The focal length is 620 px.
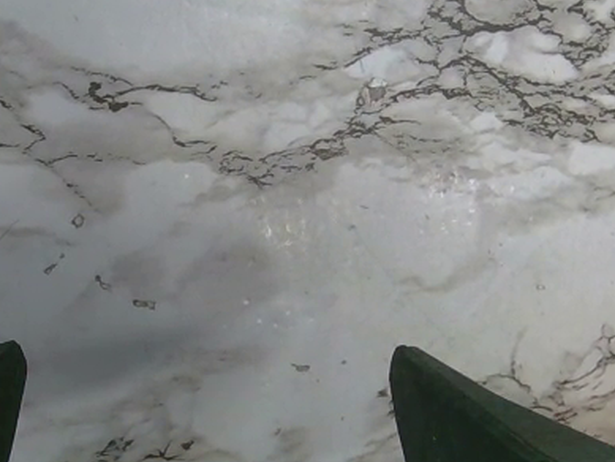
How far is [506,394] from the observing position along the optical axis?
0.752 feet

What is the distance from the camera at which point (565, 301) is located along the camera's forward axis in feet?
0.749

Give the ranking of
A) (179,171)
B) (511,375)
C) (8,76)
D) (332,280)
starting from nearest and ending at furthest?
(8,76) → (179,171) → (332,280) → (511,375)

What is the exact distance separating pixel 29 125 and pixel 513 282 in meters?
0.158

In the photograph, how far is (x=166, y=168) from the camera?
0.154 m

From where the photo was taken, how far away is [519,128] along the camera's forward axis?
0.199 metres

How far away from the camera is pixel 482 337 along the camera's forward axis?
21.6 cm

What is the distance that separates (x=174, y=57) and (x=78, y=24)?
2.3cm

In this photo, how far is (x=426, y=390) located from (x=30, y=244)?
0.318 feet

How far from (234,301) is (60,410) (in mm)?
56

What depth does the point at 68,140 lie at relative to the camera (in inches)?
5.59

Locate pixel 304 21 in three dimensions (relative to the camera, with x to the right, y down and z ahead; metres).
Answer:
(-0.001, -0.052, 0.160)

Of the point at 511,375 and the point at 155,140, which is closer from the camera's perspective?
the point at 155,140

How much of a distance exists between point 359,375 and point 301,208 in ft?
0.200

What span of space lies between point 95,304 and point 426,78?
0.109 m

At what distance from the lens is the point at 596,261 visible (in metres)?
0.229

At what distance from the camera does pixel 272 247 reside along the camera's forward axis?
17.3 centimetres

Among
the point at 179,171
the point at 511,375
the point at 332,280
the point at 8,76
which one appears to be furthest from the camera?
the point at 511,375

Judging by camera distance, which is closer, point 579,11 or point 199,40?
point 199,40

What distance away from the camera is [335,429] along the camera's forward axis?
200 mm

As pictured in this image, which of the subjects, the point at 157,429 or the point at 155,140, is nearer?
the point at 155,140

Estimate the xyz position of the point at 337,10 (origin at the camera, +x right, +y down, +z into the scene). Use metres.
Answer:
(0.007, -0.056, 0.163)

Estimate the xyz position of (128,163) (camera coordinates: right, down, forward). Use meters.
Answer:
(-0.044, -0.016, 0.150)
